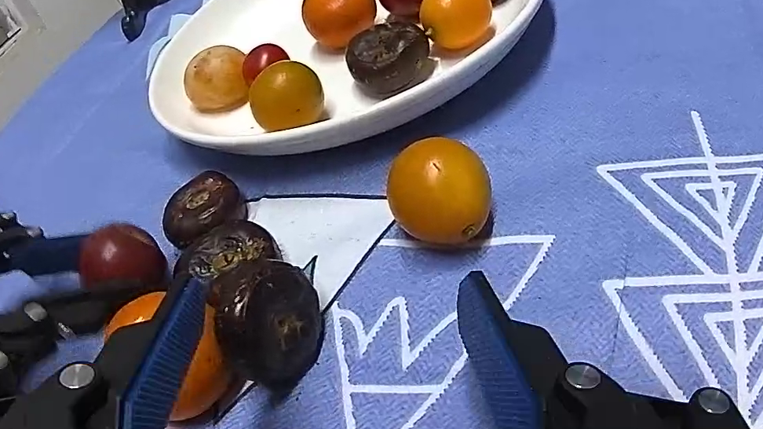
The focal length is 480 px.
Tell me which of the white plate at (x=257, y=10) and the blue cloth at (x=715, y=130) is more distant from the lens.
The white plate is further away.

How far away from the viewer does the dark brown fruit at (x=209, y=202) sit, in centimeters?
About 21.3 centimeters.

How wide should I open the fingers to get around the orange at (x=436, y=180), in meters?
The orange at (x=436, y=180): about 0.036 meters.

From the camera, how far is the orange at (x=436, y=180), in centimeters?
I'd say 15.8 centimeters.

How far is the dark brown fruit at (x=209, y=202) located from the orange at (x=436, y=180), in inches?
Looks like 4.2 inches.

